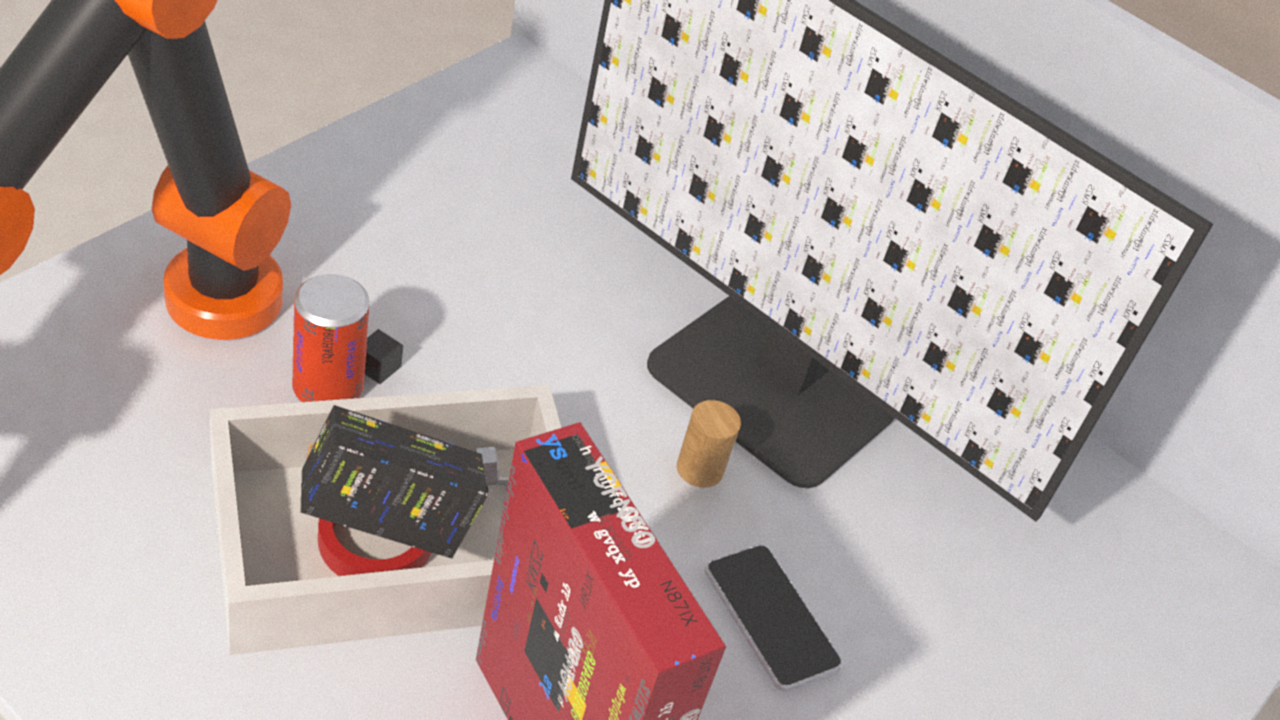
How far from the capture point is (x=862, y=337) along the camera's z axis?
1.459 meters

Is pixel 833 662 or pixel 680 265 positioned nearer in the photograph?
pixel 833 662

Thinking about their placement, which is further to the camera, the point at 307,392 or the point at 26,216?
the point at 307,392

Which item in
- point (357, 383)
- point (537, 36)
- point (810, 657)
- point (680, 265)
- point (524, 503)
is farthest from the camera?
point (537, 36)

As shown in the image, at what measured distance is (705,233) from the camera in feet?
5.039

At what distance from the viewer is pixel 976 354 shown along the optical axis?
1.376 metres

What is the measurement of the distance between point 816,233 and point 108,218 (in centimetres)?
153.3

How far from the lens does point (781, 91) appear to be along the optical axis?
4.536 ft

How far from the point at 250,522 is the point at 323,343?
6.64 inches

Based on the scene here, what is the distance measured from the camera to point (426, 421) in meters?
1.410

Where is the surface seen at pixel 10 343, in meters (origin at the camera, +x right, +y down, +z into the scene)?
(-0.583, -0.015, 1.455)

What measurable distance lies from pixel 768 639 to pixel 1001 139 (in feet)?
1.539

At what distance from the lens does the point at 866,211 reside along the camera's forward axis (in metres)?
1.382

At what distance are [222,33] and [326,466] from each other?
1921 millimetres

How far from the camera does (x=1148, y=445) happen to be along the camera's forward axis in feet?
5.181

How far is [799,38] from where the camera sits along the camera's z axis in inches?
52.77

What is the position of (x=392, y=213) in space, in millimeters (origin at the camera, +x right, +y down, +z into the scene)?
(-262, -155, 1666)
